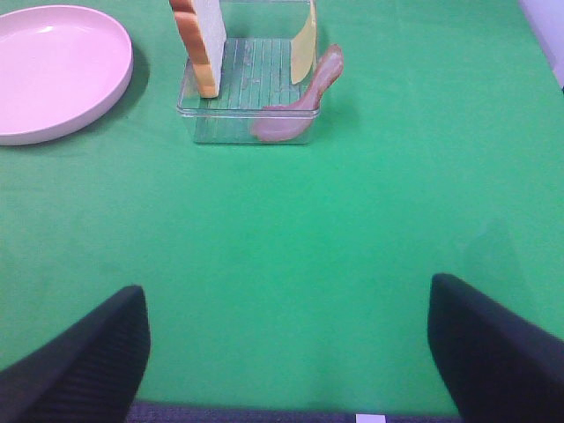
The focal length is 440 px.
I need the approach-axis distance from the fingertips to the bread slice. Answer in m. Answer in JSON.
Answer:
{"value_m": 0.331}
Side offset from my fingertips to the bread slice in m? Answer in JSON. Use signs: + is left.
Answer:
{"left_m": 0.068}
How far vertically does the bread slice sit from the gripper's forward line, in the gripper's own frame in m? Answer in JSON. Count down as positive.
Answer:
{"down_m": -0.079}
